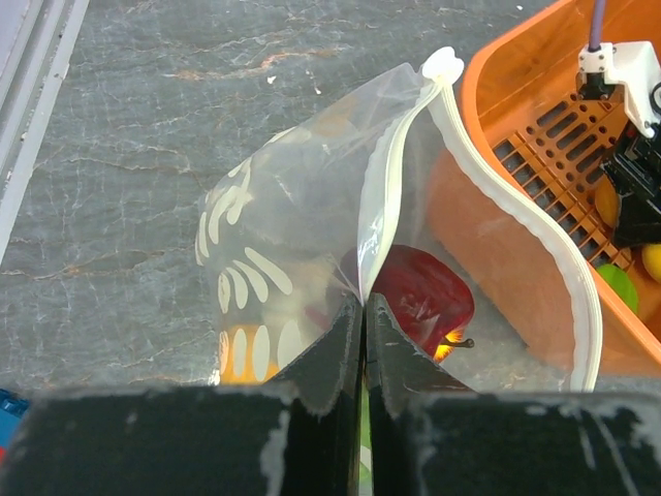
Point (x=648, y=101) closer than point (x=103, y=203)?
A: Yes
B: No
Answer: A
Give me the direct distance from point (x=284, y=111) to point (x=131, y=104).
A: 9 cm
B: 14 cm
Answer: B
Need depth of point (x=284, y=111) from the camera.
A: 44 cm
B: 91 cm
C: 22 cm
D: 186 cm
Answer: A
